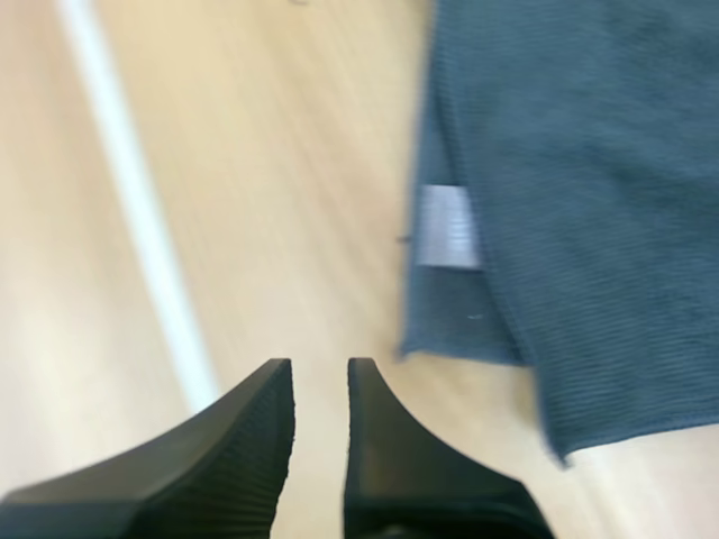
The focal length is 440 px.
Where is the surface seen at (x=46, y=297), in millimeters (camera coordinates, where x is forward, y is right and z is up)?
(204, -151, -14)

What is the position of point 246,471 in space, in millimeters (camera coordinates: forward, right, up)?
(78, -22, -37)

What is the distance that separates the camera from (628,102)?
0.161m

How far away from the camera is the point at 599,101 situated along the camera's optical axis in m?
0.164

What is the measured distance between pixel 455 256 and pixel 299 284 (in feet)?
0.216

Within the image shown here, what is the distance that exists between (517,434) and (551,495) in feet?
0.082

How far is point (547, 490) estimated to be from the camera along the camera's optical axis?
0.162 m

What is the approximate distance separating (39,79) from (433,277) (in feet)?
0.716

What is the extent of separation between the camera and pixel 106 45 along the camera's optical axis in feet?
0.697

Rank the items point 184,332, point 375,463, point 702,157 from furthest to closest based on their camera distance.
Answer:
point 184,332, point 702,157, point 375,463

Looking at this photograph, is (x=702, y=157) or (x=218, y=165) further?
(x=218, y=165)

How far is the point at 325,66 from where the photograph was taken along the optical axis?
0.633 ft

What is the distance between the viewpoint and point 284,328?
0.184 metres

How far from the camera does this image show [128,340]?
195mm

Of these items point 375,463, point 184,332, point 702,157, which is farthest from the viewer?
point 184,332

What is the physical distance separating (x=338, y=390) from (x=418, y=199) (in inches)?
3.29

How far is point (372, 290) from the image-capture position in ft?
0.590

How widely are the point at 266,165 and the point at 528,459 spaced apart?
0.161m

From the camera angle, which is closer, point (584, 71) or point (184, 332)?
point (584, 71)

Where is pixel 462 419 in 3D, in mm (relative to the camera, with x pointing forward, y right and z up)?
(169, 37, -59)

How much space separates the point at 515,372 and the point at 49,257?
0.216 metres

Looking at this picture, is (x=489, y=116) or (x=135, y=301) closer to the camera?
(x=489, y=116)

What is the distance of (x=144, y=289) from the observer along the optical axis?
7.73 inches
